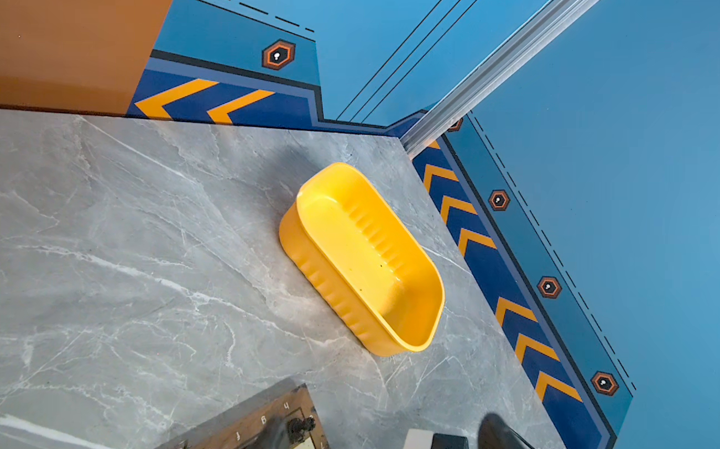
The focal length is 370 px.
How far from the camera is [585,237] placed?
690 mm

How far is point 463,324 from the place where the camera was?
0.66 metres

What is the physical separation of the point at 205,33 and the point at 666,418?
918 mm

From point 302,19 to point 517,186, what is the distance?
532mm

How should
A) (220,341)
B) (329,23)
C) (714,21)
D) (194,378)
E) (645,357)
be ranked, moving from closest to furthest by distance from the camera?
(194,378), (220,341), (329,23), (714,21), (645,357)

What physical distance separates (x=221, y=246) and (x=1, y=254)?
6.59 inches

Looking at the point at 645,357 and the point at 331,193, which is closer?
the point at 331,193

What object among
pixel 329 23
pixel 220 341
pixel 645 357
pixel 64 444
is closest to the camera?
pixel 64 444

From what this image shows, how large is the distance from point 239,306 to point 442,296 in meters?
0.28

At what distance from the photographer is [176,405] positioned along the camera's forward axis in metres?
0.32

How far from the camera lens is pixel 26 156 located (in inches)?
13.29

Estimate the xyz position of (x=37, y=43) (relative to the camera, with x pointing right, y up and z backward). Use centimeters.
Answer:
(-26.7, 14.1, -32.9)

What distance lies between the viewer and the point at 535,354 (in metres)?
0.77

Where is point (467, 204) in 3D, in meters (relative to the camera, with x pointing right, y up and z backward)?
(0.247, 0.043, -0.831)

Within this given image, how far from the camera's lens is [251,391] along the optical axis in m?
0.36

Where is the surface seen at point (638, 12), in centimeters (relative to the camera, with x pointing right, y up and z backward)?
(47.8, 33.9, -60.1)

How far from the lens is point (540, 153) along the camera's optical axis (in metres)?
0.72

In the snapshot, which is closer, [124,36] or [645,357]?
[124,36]

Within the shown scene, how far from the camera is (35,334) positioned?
28.7 cm

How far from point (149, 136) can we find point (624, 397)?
2.877 ft

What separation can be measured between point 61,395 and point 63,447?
3.2 cm

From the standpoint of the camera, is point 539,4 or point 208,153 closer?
point 208,153

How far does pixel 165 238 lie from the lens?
15.03 inches
